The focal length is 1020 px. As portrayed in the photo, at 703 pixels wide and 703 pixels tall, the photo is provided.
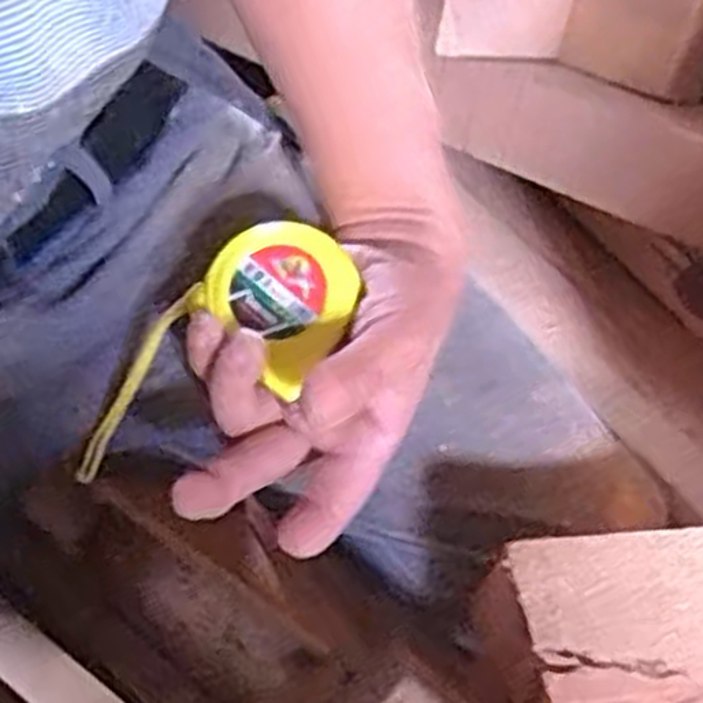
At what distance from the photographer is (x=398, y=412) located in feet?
1.450

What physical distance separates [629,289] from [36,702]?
1.649 feet

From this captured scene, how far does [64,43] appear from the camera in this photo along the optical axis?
0.323 m

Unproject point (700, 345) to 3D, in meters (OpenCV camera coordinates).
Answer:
(0.243, -0.004, 0.711)

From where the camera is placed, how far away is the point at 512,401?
497 mm

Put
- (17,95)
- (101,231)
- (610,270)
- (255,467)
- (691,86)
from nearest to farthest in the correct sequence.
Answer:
(17,95), (255,467), (101,231), (691,86), (610,270)

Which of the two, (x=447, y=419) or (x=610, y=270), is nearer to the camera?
(x=447, y=419)

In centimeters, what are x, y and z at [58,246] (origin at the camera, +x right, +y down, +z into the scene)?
(-13.6, -4.9, 47.6)

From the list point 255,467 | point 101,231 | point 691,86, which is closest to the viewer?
point 255,467

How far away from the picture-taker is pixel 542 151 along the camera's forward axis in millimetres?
660

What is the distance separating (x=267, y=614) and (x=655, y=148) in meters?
0.386

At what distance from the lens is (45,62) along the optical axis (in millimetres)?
326

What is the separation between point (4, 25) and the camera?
0.304 meters

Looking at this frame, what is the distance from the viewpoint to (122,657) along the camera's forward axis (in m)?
0.716

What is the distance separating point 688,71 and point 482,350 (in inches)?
11.43

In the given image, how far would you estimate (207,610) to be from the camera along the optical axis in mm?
764

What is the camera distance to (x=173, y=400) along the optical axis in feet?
1.635

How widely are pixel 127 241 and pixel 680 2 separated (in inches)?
15.60

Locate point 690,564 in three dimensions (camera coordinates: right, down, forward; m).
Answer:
(0.145, 0.091, 0.437)

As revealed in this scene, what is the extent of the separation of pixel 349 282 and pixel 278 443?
7.7 centimetres

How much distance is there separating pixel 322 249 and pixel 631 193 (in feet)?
0.848

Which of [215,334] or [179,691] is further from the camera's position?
[179,691]

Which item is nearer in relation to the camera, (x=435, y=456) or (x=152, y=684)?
(x=435, y=456)
